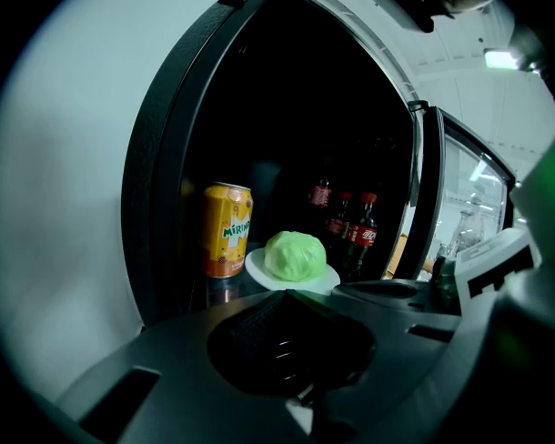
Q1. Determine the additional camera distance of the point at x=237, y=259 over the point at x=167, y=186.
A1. Roughly 0.099 m.

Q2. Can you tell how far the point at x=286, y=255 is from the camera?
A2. Depth: 0.172 m.

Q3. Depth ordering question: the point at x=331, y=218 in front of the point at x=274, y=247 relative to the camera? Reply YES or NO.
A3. NO.

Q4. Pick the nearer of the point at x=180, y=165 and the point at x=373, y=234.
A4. The point at x=180, y=165, by the look of it.

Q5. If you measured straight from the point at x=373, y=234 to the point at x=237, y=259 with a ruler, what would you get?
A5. About 0.219 m, straight-line.

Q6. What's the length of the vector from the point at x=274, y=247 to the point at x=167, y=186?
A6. The distance is about 0.145 m.

